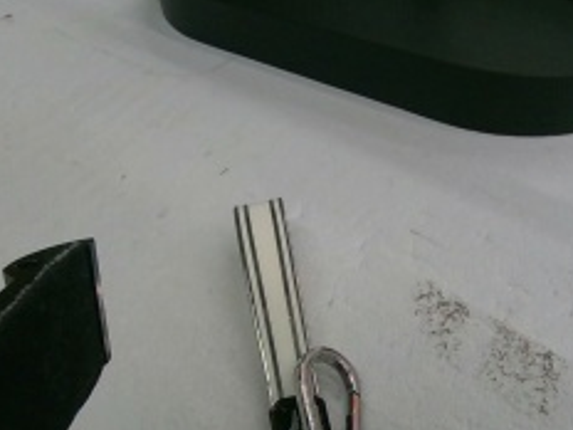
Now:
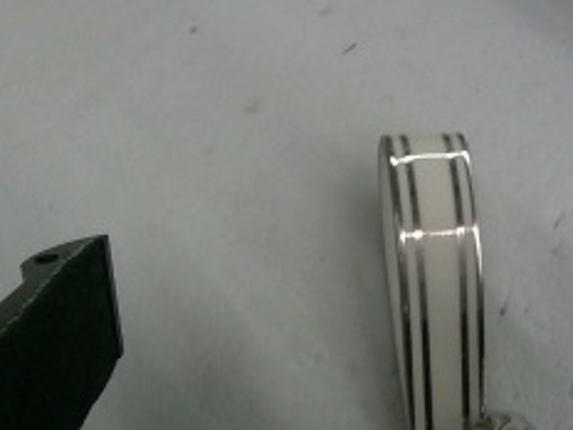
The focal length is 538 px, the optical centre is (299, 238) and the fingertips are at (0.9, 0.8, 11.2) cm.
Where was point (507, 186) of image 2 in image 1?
[328, 231]
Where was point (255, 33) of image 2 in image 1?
[163, 172]
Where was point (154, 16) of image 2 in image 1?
[97, 173]
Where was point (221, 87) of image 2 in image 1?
[141, 206]
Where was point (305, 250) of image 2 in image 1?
[198, 289]
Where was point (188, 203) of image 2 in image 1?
[122, 274]
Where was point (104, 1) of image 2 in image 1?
[64, 169]
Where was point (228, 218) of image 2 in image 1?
[148, 278]
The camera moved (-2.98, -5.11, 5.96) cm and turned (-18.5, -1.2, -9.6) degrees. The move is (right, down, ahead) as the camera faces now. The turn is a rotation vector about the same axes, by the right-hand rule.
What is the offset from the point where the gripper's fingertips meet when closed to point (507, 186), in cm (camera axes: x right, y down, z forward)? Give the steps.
In image 1: (328, 231)
Lens distortion: small
With the camera's turn undone = (328, 231) rotated by (18.5, 1.2, 9.6) degrees = (357, 57)
Parallax in x = 357 - 507 = -150 px
Pixels from centre = 357 - 299 = 58 px
Depth = (focal length * move right - pixels from centre * move ahead) / parallax = (538 * (-2.98) - 58 * 5.96) / (-150) = (-1603.24 - 345.68) / (-150) = -1948.92 / (-150) = 13.0 cm
Right of the camera = (x - centre x) * depth / focal length = (507 - 299) * 13.0 / 538 = 5.0 cm
Down from the camera = (y - centre y) * depth / focal length = (186 - 238) * 13.0 / 538 = -1.3 cm
Offset = (right, down, depth) - fingertips = (5.0, -1.3, 13.0) - (0.9, 0.8, 11.2) = (4.1, -2.1, 1.8) cm
Between the fingers? no
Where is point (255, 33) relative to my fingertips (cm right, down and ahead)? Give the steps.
In image 1: (163, 172)
Lens distortion: small
With the camera's turn undone = (163, 172) rotated by (18.5, 1.2, 9.6) degrees = (191, -41)
Parallax in y = -41 - 33 = -74 px
Pixels from centre = -41 - 238 = -279 px
Depth = (focal length * move down - pixels from centre * move ahead) / parallax = (538 * (-5.11) - (-279) * 5.96) / (-74) = (-2749.18 - (-1662.84)) / (-74) = -1086.34 / (-74) = 14.7 cm
Right of the camera = (x - centre x) * depth / focal length = (255 - 299) * 14.7 / 538 = -1.2 cm
Down from the camera = (y - centre y) * depth / focal length = (33 - 238) * 14.7 / 538 = -5.6 cm
Offset = (right, down, depth) - fingertips = (-1.2, -5.6, 14.7) - (0.9, 0.8, 11.2) = (-2.1, -6.4, 3.5) cm
Between the fingers? no
